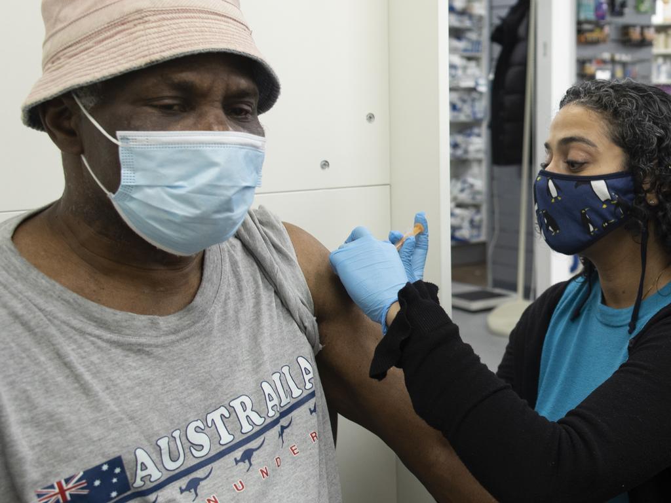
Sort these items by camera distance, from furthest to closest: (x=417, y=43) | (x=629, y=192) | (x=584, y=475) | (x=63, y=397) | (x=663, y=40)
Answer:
(x=663, y=40)
(x=417, y=43)
(x=629, y=192)
(x=584, y=475)
(x=63, y=397)

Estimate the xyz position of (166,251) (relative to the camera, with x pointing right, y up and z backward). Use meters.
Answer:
(-0.28, 0.00, -1.05)

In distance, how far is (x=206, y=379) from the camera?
1.05 metres

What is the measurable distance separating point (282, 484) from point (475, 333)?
378cm

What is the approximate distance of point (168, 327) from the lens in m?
1.05

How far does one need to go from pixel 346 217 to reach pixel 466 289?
174 inches

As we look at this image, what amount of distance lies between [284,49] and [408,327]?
2.68 ft

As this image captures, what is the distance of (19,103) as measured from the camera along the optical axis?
127 centimetres

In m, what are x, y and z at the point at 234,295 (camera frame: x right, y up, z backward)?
(-0.19, -0.08, -1.17)

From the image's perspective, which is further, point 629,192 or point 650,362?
point 629,192

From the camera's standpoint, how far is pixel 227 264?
121 cm

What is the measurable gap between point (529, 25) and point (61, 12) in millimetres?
4052

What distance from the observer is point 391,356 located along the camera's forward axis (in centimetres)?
118

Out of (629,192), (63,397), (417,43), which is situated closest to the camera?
(63,397)

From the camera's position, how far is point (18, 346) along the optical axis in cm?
90

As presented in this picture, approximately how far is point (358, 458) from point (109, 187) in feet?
3.79

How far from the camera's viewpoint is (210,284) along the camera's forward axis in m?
1.14

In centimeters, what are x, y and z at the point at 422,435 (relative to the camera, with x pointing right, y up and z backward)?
(18, -38, -131)

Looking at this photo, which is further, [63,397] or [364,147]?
[364,147]

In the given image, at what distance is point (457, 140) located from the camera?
663cm

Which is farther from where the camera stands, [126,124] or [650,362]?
[650,362]

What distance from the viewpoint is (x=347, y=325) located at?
4.52ft

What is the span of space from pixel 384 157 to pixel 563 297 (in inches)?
24.7
